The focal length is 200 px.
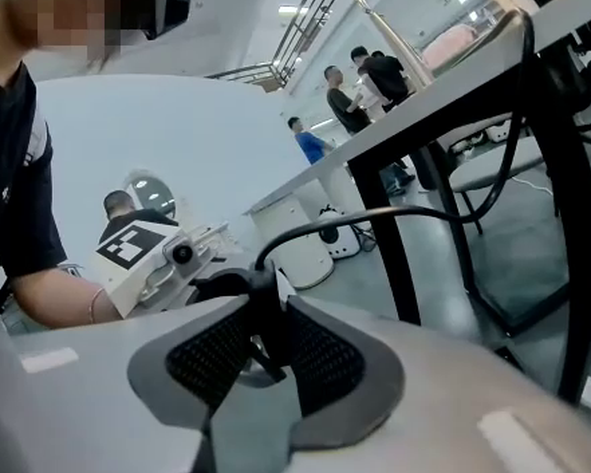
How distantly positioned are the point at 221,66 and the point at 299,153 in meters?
5.585

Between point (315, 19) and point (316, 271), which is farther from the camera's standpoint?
point (315, 19)

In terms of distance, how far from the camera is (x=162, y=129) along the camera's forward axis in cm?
149.9

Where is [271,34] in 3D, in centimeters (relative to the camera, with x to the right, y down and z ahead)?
(-59.1, -612.3, 430.7)

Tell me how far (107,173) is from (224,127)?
3.953 feet

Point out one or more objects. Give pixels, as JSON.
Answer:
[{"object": "switch", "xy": [256, 308]}]

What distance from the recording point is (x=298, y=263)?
1.529 m

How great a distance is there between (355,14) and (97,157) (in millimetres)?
3702

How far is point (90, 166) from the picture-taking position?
118.1cm

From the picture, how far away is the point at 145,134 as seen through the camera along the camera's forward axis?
4.665ft

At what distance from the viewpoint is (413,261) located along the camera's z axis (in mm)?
1140

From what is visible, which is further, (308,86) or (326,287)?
(308,86)

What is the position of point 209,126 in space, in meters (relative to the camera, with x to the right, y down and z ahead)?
(-0.853, -1.082, 1.716)

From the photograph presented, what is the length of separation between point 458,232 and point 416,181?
1995 millimetres

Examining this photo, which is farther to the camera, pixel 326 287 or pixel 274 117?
pixel 274 117

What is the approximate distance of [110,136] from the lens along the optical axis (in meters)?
1.259

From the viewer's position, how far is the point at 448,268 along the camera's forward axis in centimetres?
92.0

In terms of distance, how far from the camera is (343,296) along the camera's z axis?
124.8cm
